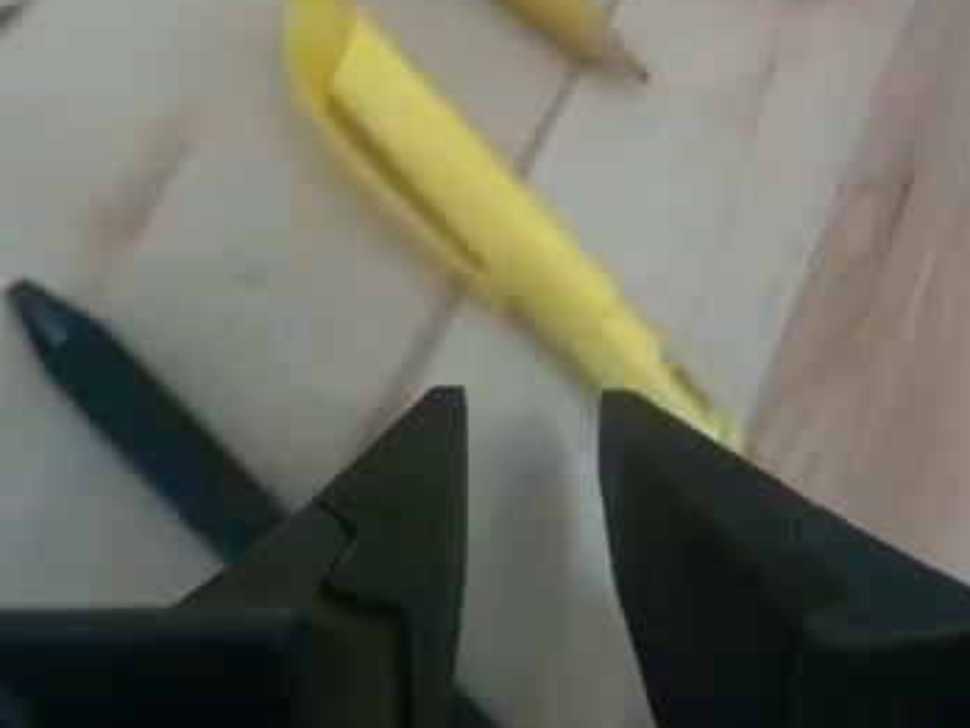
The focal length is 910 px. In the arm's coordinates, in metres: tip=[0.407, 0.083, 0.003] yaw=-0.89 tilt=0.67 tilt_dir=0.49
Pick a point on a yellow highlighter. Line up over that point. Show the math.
Yellow highlighter: pixel (475, 218)
Spot straight below the gripper: (512, 433)
Offset right in the picture ≈ -0.006 m
Offset up in the picture ≈ 0.028 m
Picture right, in the arm's axes = (cos(yaw), sin(yaw)) = (cos(-0.89), sin(-0.89)) = (0.629, -0.777)
Picture up, in the arm's axes = (-sin(yaw), cos(yaw)) = (0.777, 0.629)
Move = offset right · picture right + offset up · picture up = -0.006 · (0.629, -0.777) + 0.028 · (0.777, 0.629) = (0.018, 0.022) m
Target = tip + move = (0.407, 0.083) + (0.018, 0.022) = (0.425, 0.105) m
Length of the move = √(0.018² + 0.022²) = 0.028 m
Already lined up (within 0.02 m)? 0.028 ≥ 0.02, so no
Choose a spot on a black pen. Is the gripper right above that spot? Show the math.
Black pen: pixel (137, 416)
Spot straight below the gripper: (512, 433)
Offset right in the picture ≈ -0.048 m
Offset up in the picture ≈ 0.001 m
Picture right, in the arm's axes = (cos(yaw), sin(yaw)) = (cos(-0.89), sin(-0.89)) = (0.629, -0.777)
Picture up, in the arm's axes = (-sin(yaw), cos(yaw)) = (0.777, 0.629)
Move = offset right · picture right + offset up · picture up = -0.048 · (0.629, -0.777) + 0.001 · (0.777, 0.629) = (-0.029, 0.038) m
Target = tip + move = (0.407, 0.083) + (-0.029, 0.038) = (0.378, 0.121) m
Length of the move = √((-0.029)² + 0.038²) = 0.048 m
Lined up (within 0.02 m)? 0.048 ≥ 0.02, so no
